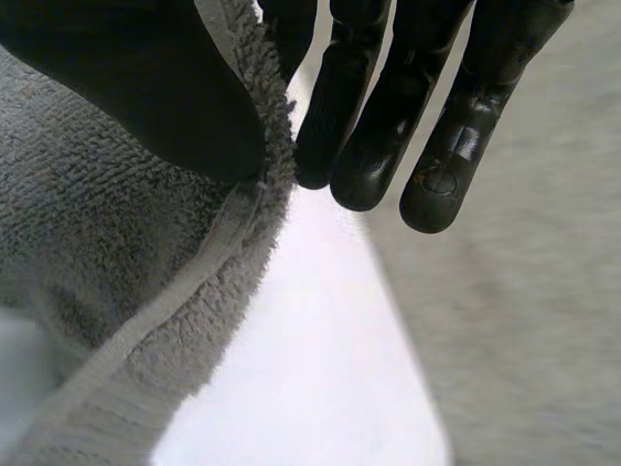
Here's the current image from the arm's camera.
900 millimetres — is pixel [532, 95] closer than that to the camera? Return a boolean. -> true
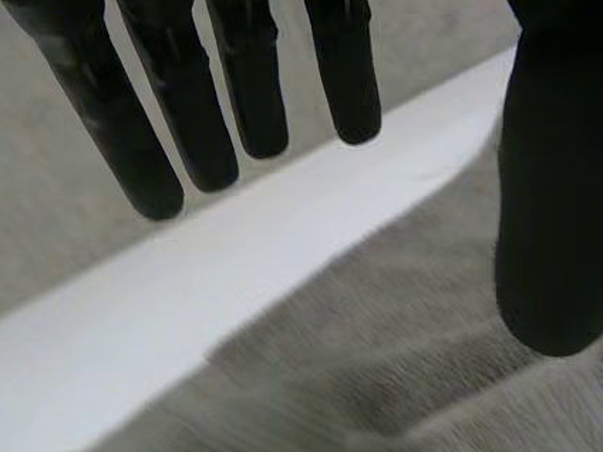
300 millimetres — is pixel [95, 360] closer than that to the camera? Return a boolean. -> false
